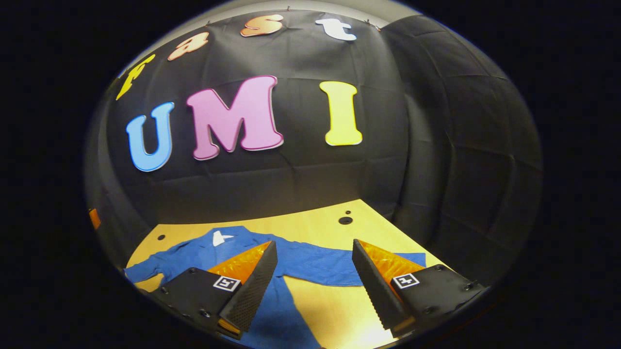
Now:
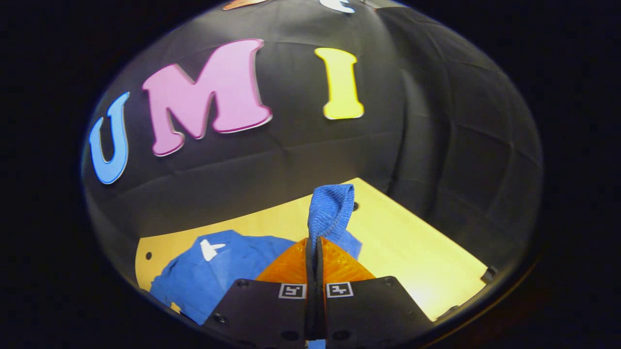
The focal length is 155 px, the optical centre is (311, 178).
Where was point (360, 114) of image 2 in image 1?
[358, 141]
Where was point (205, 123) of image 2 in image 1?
[235, 141]
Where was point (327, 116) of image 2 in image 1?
[328, 143]
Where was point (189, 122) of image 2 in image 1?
[224, 139]
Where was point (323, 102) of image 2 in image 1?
[325, 130]
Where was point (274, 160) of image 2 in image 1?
[284, 175]
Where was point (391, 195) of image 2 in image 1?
[394, 218]
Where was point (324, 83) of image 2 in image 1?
[327, 114]
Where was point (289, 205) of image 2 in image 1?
[295, 215]
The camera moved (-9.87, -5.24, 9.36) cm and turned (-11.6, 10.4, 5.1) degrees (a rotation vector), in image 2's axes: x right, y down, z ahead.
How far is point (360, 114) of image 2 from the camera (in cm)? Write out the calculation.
Match in image 1: (358, 141)
Lens distortion: too large to triangulate
Depth by eye: about 48.6 cm
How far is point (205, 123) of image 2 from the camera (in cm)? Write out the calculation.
Match in image 1: (235, 141)
Lens distortion: too large to triangulate
Depth by eye: about 29.9 cm
